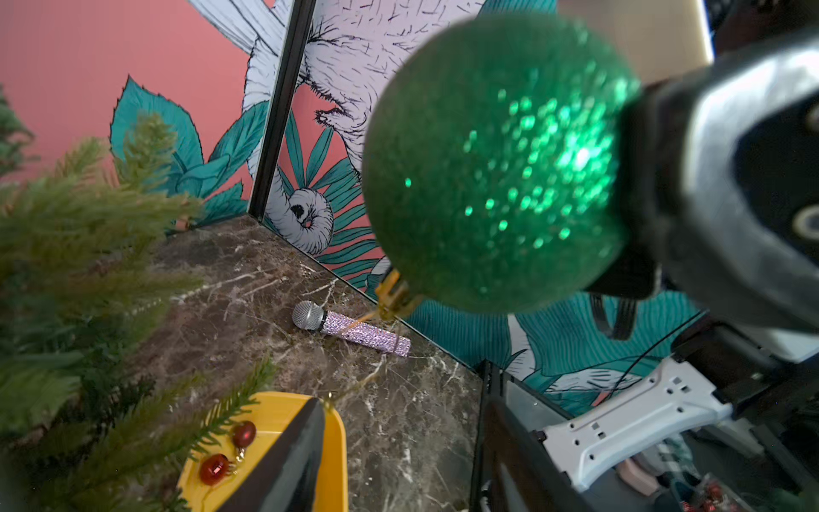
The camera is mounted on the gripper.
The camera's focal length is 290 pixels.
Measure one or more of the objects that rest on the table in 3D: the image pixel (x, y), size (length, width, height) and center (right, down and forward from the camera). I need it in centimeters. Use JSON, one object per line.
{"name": "pink glitter microphone", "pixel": [308, 315], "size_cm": [23.9, 2.8, 4.7], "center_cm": [-10.9, 14.3, 57.0]}

